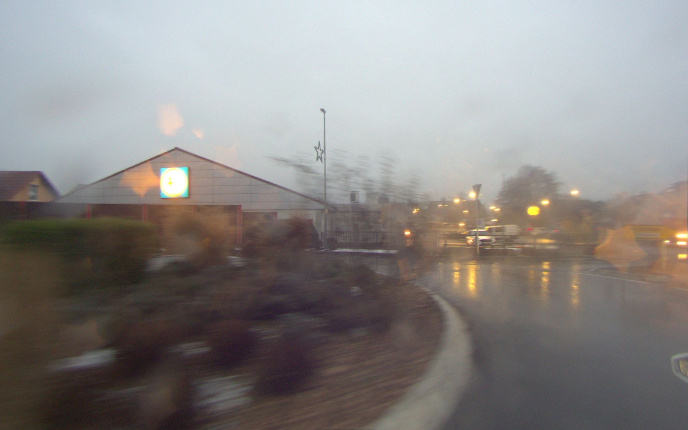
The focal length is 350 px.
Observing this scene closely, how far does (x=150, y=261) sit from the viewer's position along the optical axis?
224 inches

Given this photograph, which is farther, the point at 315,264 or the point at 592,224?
the point at 592,224

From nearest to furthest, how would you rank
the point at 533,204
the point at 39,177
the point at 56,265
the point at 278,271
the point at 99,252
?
the point at 56,265, the point at 99,252, the point at 278,271, the point at 39,177, the point at 533,204

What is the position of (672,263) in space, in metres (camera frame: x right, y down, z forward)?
(11.14, 1.50, 12.06)

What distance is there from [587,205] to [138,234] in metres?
14.1

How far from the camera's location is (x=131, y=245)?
517 centimetres

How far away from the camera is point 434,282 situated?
8.87 metres

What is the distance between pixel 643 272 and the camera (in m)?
11.3

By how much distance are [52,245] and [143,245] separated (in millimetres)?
1078

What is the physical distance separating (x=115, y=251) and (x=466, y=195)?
4.79m

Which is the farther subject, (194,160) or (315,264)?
(194,160)

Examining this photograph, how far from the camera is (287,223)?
8.48 m

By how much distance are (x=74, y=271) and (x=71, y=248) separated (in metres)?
0.29

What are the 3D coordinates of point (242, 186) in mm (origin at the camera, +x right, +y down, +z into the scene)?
(-8570, -2453, 29037)

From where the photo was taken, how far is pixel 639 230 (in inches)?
477

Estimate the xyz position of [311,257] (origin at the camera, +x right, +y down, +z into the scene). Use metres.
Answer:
(-0.71, 0.78, 7.21)

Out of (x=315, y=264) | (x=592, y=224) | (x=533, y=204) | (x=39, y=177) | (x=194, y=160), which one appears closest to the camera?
(x=315, y=264)

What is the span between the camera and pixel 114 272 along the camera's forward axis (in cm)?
498

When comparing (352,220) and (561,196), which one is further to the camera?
(561,196)

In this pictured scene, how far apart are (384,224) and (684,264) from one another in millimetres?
13583

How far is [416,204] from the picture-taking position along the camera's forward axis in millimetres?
4888

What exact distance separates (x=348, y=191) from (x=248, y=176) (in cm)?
2545

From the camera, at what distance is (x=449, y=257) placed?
1871 cm
